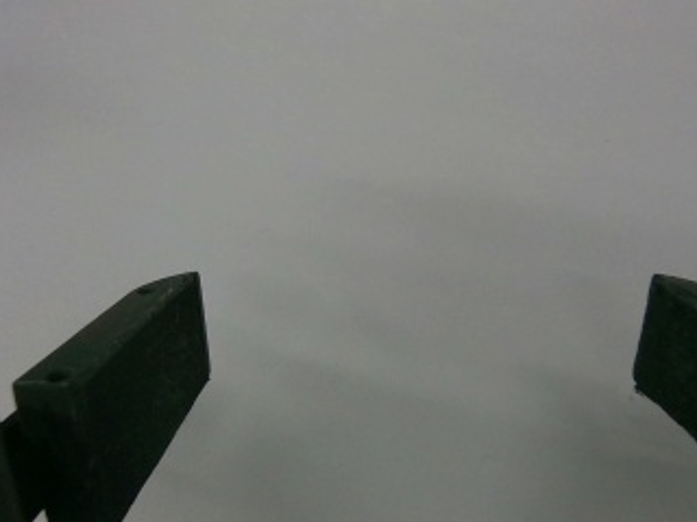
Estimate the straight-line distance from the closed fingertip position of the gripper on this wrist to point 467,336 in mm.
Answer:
21

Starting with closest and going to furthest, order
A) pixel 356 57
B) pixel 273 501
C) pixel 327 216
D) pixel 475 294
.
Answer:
pixel 273 501 → pixel 475 294 → pixel 327 216 → pixel 356 57

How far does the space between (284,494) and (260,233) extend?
0.245 feet

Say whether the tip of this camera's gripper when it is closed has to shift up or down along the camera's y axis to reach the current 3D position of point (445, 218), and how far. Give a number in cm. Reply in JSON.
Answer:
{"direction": "up", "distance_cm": 1.9}

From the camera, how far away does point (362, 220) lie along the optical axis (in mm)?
146

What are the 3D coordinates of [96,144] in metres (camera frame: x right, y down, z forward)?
(-0.092, -0.043, 0.180)

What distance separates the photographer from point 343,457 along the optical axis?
0.106 metres

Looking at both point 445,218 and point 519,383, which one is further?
point 445,218

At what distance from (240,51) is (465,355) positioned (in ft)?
0.556

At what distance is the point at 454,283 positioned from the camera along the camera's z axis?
13.0 centimetres

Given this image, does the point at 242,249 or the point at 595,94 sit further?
the point at 595,94

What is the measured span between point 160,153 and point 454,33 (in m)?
0.135

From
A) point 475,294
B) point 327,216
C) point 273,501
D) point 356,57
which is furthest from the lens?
point 356,57

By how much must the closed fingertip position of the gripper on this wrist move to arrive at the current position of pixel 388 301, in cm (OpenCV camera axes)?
(-0.5, 0.5, 1.7)

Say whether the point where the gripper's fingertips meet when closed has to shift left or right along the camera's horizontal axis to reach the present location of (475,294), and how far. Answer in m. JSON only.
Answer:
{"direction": "right", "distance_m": 0.019}

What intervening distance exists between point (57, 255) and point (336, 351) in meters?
0.093

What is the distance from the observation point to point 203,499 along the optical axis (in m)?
0.103

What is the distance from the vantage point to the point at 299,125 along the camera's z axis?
0.177 m

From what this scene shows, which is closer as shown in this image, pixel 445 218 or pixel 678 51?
pixel 445 218

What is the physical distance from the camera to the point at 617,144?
157mm

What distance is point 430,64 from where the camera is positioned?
19.5 cm

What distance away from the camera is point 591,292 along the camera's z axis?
124 millimetres

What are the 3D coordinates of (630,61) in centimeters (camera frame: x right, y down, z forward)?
(11.5, -8.1, 18.5)

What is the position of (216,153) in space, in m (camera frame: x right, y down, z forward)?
(-0.046, -0.038, 0.171)

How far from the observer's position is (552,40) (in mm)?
199

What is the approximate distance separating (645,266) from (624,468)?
0.189ft

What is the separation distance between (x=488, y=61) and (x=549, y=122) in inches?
1.75
